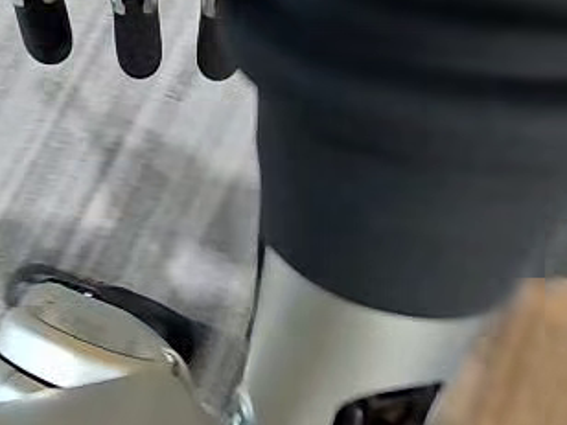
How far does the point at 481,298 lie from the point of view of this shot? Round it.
Roughly 7 centimeters from the viewpoint.

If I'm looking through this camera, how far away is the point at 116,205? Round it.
I'd estimate 54 centimeters.

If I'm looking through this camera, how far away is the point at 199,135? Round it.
Roughly 57 centimeters.

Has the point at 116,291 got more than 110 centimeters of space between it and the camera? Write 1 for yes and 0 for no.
0

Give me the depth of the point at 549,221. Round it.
It's about 7 centimeters away.

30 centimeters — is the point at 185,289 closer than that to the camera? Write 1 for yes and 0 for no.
0

